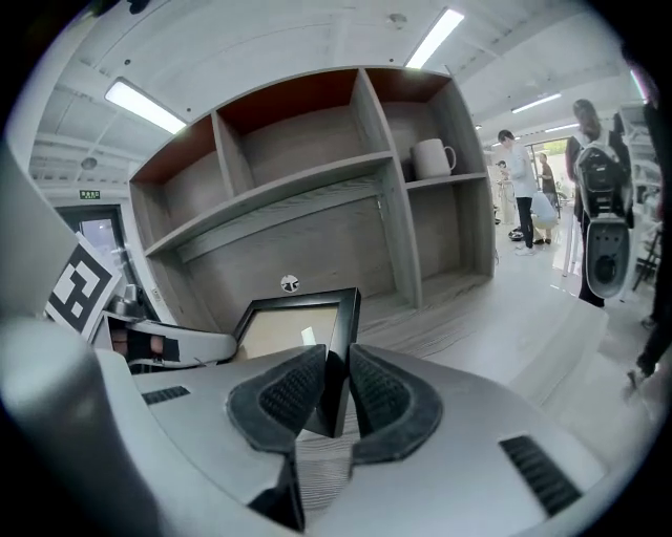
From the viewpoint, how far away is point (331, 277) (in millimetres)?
446

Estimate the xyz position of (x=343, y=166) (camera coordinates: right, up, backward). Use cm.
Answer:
(0.8, 17.5, -25.0)

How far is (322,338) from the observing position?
0.398 feet

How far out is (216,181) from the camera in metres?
0.338

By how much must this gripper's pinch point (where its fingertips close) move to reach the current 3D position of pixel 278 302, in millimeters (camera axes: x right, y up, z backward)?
(-56, 16, -49)

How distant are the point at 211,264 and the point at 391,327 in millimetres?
517

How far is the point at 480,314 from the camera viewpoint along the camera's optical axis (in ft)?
0.856

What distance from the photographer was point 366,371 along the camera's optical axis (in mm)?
89

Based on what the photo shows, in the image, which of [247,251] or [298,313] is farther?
[247,251]

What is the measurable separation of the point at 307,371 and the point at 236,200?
0.293 metres

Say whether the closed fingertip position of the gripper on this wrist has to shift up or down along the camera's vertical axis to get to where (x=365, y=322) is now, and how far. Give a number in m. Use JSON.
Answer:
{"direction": "down", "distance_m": 0.082}

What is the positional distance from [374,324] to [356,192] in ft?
1.064

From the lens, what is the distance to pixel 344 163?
0.811 feet

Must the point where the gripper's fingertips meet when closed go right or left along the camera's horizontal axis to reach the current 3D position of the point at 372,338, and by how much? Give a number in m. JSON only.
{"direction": "right", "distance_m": 0.076}

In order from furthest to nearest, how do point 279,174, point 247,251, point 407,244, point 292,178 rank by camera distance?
point 247,251 → point 279,174 → point 407,244 → point 292,178

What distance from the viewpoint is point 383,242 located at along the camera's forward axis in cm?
43.1

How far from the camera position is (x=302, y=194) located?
0.360m

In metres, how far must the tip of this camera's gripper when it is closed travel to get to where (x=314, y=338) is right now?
0.023

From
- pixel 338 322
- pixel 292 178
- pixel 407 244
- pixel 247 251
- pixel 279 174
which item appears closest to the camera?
pixel 338 322

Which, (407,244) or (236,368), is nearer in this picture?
(236,368)

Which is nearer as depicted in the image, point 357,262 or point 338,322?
point 338,322

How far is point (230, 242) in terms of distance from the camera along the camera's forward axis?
0.387 meters

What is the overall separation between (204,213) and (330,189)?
11.05 inches

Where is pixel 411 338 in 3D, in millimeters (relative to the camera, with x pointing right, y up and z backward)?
(139, -140, -278)

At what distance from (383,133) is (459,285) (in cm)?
41.1

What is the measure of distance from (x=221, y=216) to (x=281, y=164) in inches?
7.83

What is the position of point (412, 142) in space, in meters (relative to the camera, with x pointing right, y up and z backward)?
(0.206, 0.354, -0.358)
